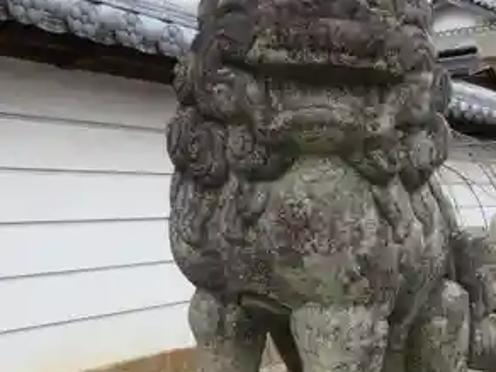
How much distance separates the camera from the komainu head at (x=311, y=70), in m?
~1.407 m.
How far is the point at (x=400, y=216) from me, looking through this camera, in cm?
~150.7 cm.
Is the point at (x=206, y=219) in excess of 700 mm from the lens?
Yes.
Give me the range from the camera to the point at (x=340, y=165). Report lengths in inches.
~58.1 in.
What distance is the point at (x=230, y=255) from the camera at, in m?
~1.510 m.
